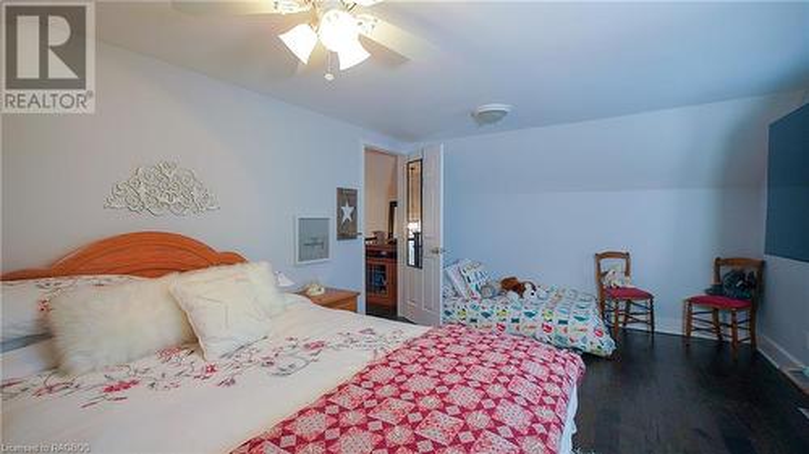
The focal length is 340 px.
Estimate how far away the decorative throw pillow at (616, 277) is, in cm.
371.9
